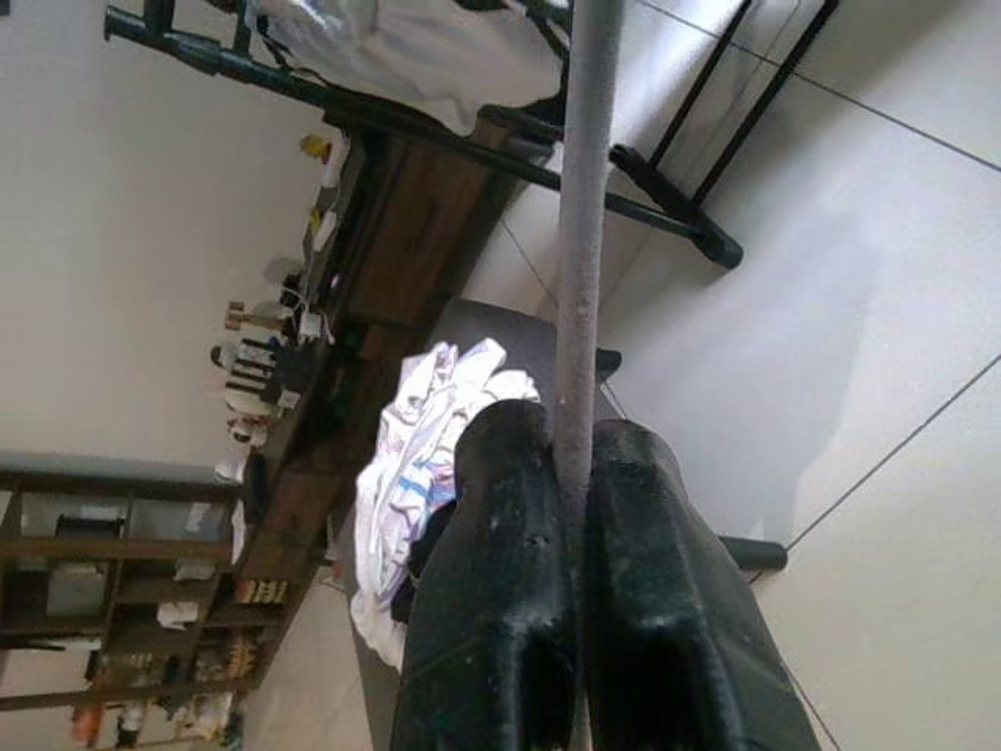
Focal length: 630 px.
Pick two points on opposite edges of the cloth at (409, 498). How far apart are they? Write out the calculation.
Actual size ≈ 40.6 cm
Edges: (352, 611), (491, 340)
Apparent size = √((491 − 352)² + (611 − 340)²) = 305 px
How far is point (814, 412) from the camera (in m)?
0.838
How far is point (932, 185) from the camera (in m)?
0.766
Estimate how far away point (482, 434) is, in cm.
8.2
